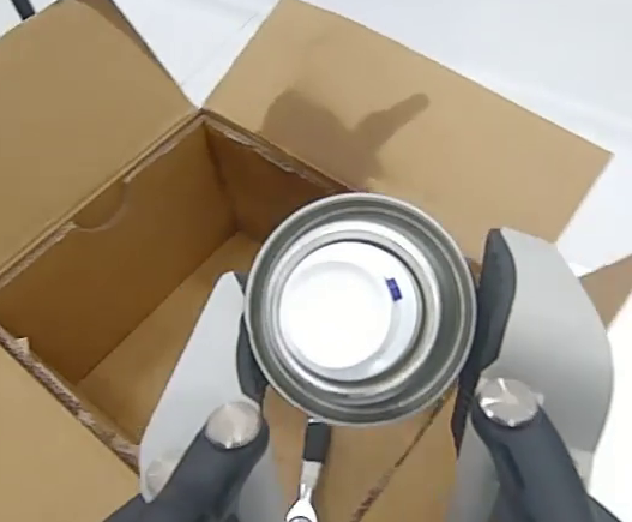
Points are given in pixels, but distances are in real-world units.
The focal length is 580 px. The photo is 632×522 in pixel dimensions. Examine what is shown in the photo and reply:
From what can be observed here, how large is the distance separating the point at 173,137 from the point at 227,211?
0.119 meters

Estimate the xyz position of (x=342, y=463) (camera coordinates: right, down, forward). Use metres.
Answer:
(0.019, 0.166, 0.468)

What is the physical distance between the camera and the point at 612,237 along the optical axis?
1.300m

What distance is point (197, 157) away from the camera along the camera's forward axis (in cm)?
51.8

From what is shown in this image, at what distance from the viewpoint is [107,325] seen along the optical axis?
0.533m

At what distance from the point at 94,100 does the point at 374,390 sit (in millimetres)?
413

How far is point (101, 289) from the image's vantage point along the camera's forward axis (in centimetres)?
50.8

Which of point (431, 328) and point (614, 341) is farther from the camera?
point (614, 341)

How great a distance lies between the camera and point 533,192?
0.383 metres

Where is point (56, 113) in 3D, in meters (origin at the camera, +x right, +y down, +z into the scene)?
(-0.189, -0.104, 0.437)

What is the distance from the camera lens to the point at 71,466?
33.3 centimetres

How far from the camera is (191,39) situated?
1783 millimetres

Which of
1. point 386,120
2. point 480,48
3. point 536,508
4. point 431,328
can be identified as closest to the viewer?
point 536,508

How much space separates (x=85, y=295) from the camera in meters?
0.495

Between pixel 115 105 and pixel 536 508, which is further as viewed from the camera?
pixel 115 105

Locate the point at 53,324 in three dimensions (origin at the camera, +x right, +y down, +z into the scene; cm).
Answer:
(-20.9, 5.3, 48.3)

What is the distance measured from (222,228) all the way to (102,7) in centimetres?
22.8

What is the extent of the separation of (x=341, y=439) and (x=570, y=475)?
1.396 feet

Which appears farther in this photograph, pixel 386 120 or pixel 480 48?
pixel 480 48

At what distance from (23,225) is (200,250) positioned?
181 millimetres

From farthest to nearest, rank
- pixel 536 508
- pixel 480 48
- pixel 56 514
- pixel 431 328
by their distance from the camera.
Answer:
pixel 480 48, pixel 56 514, pixel 431 328, pixel 536 508

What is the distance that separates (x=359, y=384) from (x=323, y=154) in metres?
0.344

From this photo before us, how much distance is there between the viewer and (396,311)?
0.105m
